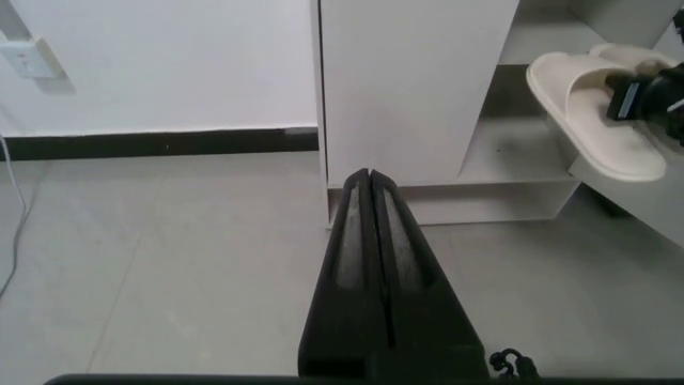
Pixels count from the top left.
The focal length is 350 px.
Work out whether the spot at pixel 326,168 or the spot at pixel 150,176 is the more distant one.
the spot at pixel 150,176
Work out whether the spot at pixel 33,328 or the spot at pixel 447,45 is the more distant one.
the spot at pixel 33,328
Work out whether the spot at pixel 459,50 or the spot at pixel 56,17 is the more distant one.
the spot at pixel 56,17
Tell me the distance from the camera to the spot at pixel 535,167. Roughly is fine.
approximately 28 in
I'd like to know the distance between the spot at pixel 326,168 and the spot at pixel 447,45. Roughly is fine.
approximately 11 in
